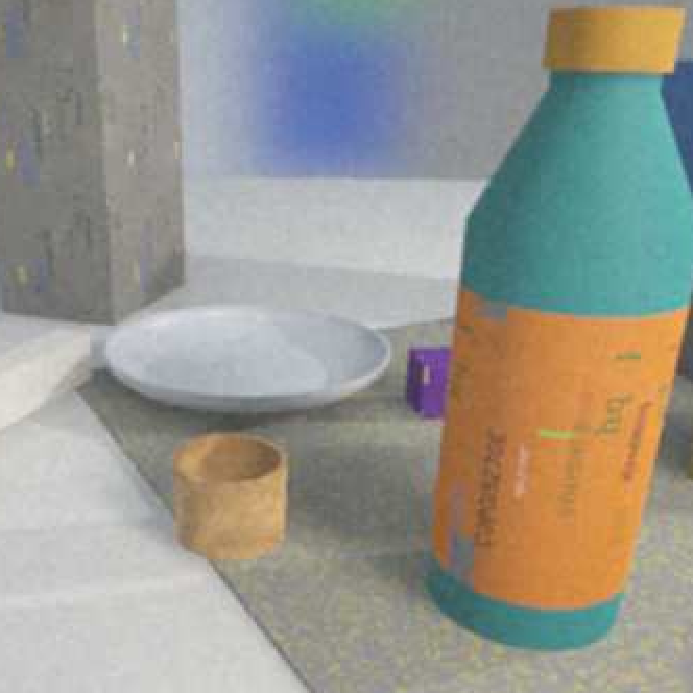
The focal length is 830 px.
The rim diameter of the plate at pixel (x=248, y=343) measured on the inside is 15 centimetres.
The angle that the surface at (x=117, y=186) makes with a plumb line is 0 deg.
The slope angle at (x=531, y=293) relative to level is 90 deg.
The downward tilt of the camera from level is 18 deg.
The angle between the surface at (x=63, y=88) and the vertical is 0 deg.
